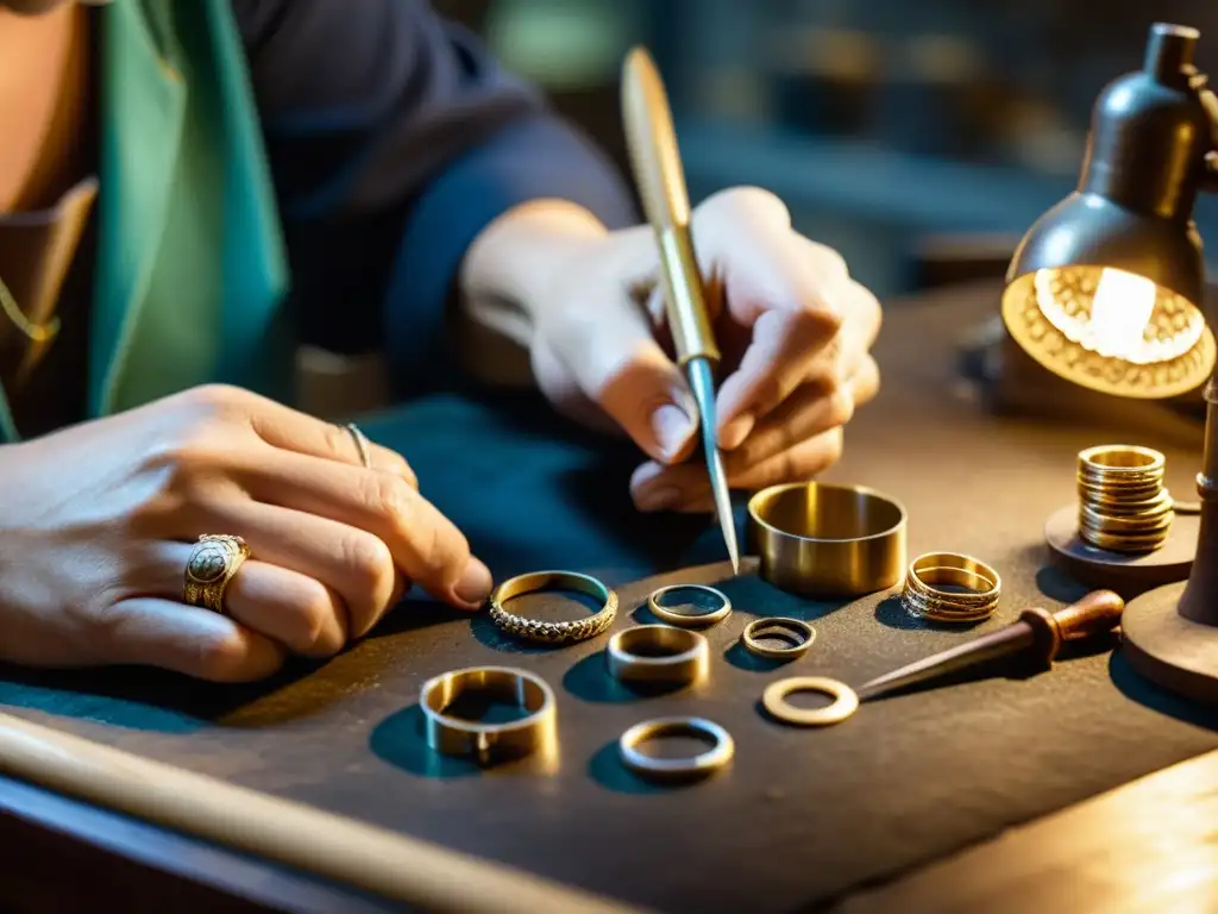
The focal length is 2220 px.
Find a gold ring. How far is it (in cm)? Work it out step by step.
Position in the image: (490, 733)
Endpoints: (419, 706), (557, 718)
Span in the image = √((557 - 419)² + (718 - 706)²) = 139 px
Actual span ≈ 3.3 cm
Depth = focal length · actual span / span in the image = 2220 · 3.3 / 139 = 52.7 cm
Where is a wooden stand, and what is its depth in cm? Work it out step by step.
Position in the image: (1118, 562)
Endpoints: (1049, 550), (1191, 562)
Span in the image = √((1191 - 1049)² + (562 - 550)²) = 143 px
Actual span ≈ 3.8 cm
Depth = focal length · actual span / span in the image = 2220 · 3.8 / 143 = 59.0 cm
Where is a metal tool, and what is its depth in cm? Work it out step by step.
Position in the image: (676, 256)
Endpoints: (636, 48), (739, 570)
Span in the image = √((739 - 636)² + (570 - 48)²) = 532 px
Actual span ≈ 16.2 cm
Depth = focal length · actual span / span in the image = 2220 · 16.2 / 532 = 67.6 cm
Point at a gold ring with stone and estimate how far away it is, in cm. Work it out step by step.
Position in the image: (212, 569)
Endpoints: (195, 605), (230, 536)
Span in the image = √((230 - 195)² + (605 - 536)²) = 77 px
Actual span ≈ 2.0 cm
Depth = focal length · actual span / span in the image = 2220 · 2.0 / 77 = 57.7 cm
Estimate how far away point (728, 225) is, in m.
0.687
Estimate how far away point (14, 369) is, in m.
0.752
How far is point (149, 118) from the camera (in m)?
0.769
